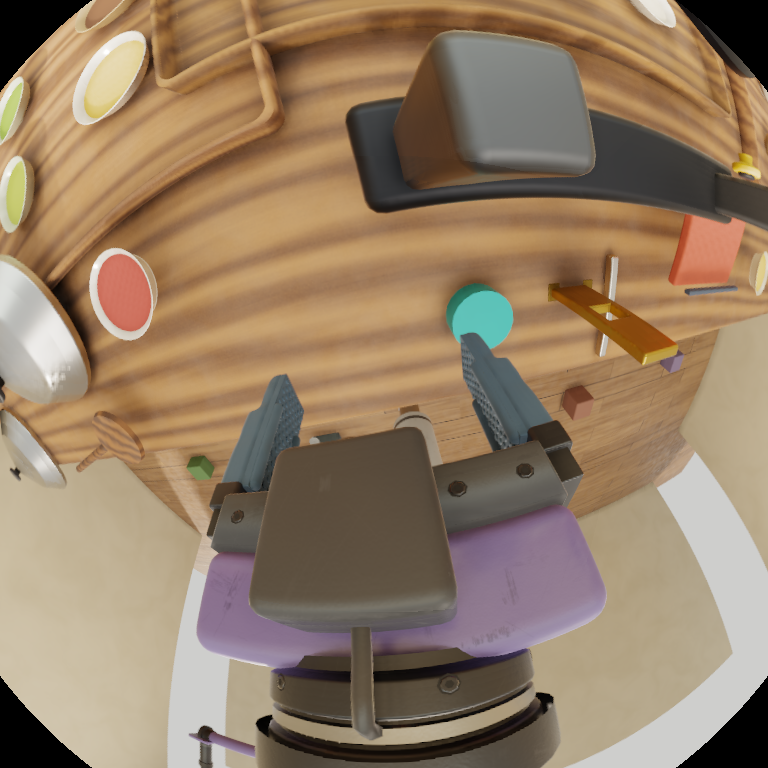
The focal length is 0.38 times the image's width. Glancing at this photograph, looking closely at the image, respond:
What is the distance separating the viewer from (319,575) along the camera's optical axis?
34 mm

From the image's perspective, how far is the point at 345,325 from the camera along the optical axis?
31.3 cm

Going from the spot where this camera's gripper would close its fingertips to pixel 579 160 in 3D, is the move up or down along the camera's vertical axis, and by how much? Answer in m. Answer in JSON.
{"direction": "up", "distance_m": 0.027}

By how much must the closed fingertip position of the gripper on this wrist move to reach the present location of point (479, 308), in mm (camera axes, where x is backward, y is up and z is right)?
(-122, 72, 102)

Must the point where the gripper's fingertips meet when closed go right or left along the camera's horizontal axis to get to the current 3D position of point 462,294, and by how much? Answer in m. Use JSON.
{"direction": "right", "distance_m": 0.085}

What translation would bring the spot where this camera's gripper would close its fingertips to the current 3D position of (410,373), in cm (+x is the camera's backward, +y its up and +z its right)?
(-19.6, 0.8, 3.7)

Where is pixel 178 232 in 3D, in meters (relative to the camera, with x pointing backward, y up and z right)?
(-0.229, 0.164, -0.222)

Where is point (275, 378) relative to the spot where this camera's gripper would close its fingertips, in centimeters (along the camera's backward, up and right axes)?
(0.9, -0.2, -5.4)

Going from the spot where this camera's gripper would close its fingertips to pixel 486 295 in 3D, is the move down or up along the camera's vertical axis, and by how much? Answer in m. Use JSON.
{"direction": "up", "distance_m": 0.084}

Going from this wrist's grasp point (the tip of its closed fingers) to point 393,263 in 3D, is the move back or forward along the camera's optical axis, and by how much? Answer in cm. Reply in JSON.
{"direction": "forward", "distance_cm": 11.8}

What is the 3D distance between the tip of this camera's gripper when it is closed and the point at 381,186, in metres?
0.101

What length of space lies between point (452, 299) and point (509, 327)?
0.070 meters

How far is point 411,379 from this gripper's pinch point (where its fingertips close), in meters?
0.205

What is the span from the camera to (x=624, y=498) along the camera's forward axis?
2.483 meters

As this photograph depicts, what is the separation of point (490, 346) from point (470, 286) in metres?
0.070

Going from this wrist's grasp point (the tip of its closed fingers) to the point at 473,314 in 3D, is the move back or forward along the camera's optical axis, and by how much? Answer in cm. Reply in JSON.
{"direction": "forward", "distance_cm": 12.6}

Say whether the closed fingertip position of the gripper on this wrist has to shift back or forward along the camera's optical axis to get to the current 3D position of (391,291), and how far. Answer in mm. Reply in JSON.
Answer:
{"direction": "forward", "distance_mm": 136}

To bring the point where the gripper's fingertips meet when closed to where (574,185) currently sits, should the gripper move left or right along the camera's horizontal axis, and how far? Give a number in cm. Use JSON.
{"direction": "right", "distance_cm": 7.1}

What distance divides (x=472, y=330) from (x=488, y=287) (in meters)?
0.050

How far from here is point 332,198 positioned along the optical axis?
23.4cm
